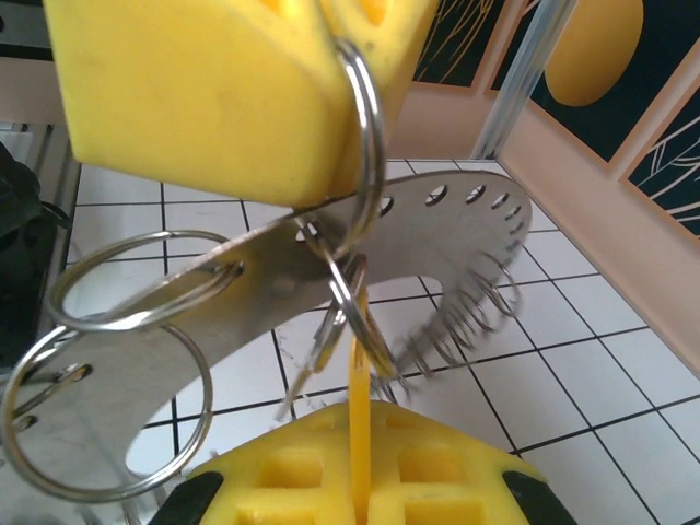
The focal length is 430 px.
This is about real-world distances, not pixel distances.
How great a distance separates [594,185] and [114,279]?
0.70 meters

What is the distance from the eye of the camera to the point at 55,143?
1.938 feet

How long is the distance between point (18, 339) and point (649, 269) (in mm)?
770

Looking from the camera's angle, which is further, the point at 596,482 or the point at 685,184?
the point at 685,184

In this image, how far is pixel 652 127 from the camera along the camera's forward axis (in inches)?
23.69

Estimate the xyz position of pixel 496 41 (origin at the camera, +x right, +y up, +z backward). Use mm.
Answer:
(253, 390, -740)

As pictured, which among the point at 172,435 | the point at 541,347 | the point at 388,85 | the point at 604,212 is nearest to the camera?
the point at 388,85

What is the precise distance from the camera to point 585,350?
528mm

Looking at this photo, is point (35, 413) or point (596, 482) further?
point (596, 482)

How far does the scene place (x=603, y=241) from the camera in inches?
26.98

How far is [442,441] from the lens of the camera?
7.2 cm

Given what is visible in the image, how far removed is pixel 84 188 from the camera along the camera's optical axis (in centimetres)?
54.2

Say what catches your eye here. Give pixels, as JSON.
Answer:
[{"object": "keys", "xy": [341, 287]}]

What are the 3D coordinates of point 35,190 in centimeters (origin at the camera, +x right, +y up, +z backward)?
(-26.7, 6.5, -36.3)

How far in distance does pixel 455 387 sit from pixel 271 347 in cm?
19.5

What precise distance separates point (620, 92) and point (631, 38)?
72mm

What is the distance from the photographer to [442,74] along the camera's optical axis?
0.76 m

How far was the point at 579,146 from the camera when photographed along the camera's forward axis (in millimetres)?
713
